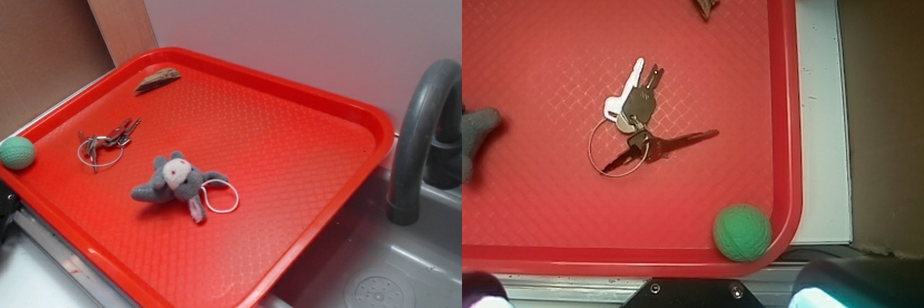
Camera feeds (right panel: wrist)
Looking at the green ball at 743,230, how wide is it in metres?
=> The green ball at 743,230: about 0.042 m.
